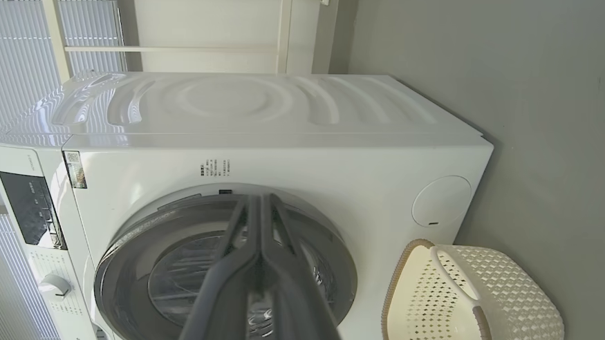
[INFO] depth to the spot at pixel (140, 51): 1069 mm.
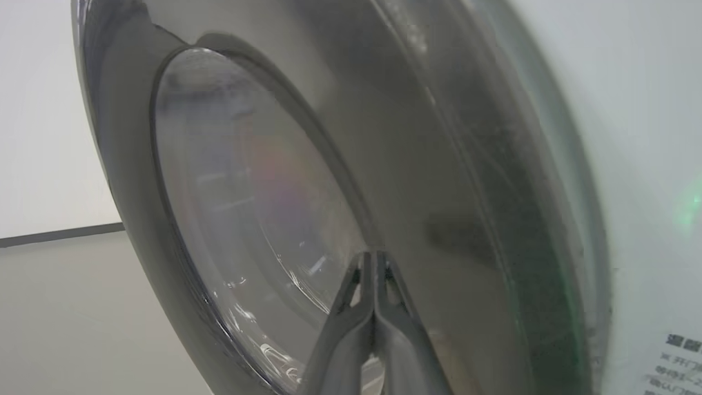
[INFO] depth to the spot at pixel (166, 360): 775 mm.
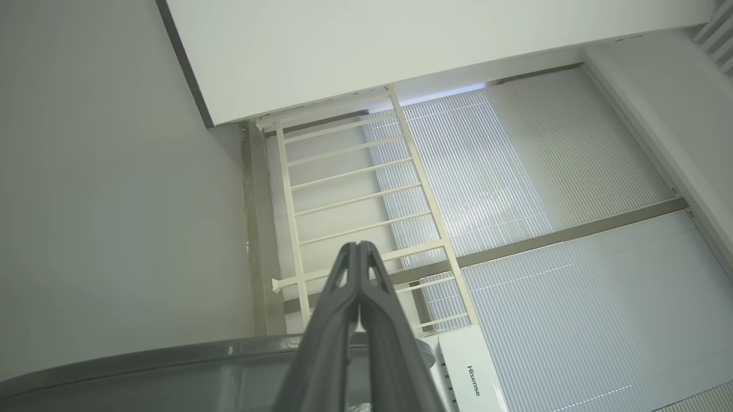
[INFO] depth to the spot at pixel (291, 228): 1413 mm.
